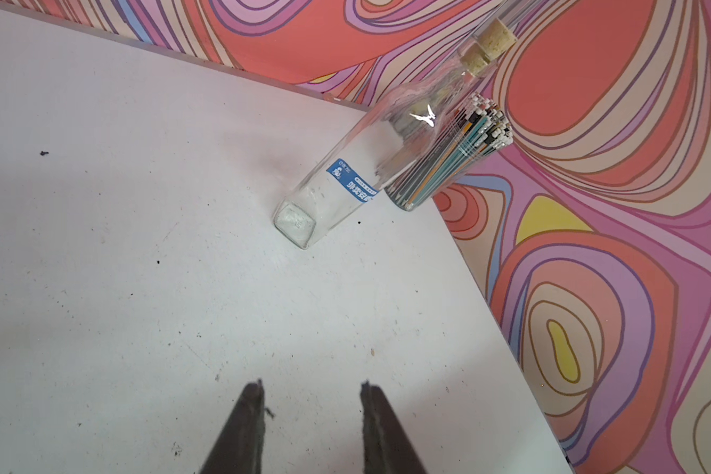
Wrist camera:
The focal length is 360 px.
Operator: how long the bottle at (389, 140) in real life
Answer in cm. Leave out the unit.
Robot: 27.2
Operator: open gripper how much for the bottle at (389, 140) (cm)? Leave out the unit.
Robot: 5.8
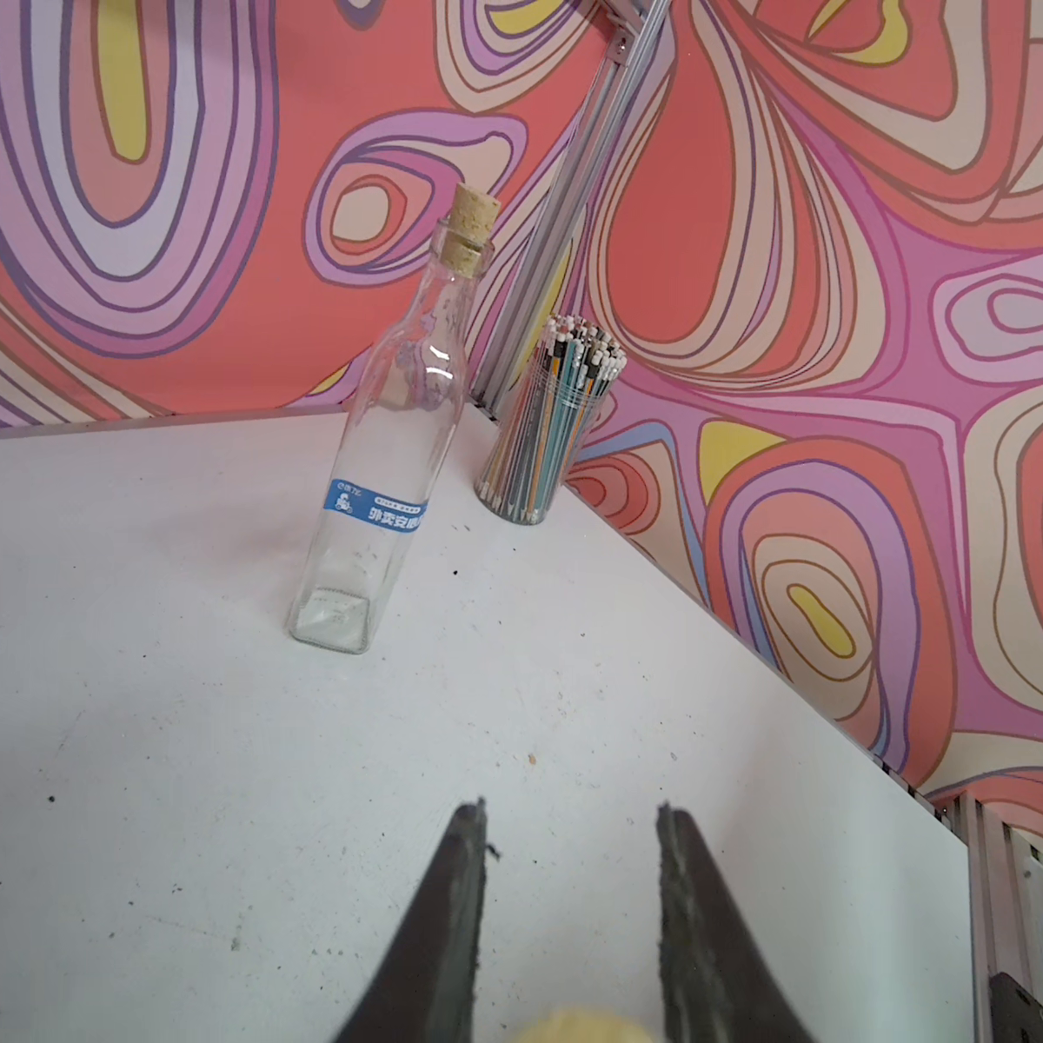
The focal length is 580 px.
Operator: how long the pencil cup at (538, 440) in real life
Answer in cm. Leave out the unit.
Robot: 14.8
